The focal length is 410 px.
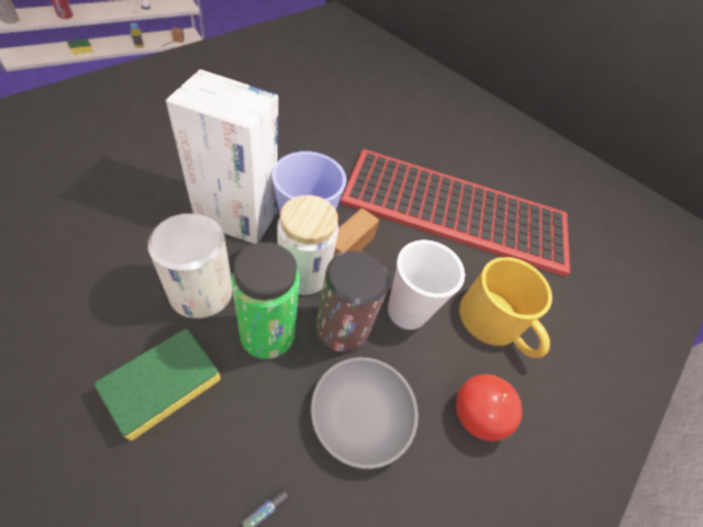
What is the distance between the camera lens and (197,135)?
43.9cm

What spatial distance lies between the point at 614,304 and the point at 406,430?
385mm

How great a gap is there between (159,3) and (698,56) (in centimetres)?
222.2

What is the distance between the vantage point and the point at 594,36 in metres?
0.710

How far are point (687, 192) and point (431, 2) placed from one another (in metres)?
0.630

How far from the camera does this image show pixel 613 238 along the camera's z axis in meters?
0.680

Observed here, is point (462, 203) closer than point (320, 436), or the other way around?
point (320, 436)

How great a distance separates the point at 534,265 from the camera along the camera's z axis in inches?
24.11

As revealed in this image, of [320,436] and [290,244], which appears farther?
[290,244]

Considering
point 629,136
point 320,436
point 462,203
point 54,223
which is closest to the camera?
point 320,436

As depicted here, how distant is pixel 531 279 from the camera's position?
1.710ft

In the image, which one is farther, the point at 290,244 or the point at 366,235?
the point at 366,235

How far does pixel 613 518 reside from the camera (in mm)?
428

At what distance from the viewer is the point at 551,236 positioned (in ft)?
2.088

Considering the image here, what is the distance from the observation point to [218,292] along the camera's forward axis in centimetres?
46.2

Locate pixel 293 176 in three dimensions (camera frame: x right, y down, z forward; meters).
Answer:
(-0.078, -0.119, 0.554)

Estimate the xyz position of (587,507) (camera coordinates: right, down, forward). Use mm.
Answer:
(249, 258, 431)

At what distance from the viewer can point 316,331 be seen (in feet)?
1.623

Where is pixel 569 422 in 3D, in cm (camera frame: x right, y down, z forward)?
(25.8, 18.8, 48.3)

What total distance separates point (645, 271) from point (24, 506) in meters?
0.833

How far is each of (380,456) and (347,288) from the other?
0.581 ft

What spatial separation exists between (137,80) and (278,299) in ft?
1.974

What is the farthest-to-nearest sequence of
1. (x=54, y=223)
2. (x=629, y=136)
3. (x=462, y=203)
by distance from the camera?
(x=629, y=136)
(x=462, y=203)
(x=54, y=223)
